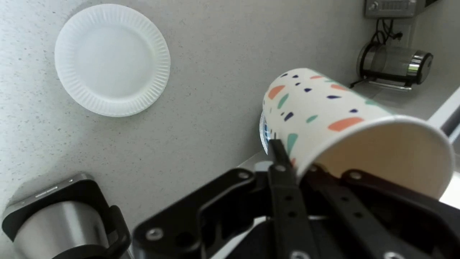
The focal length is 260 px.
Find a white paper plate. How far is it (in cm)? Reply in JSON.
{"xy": [113, 61], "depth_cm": 55.1}
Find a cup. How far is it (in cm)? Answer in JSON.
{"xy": [316, 100], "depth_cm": 15.2}
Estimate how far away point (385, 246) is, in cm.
7.2
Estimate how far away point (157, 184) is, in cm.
72.5
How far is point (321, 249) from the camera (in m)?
0.082
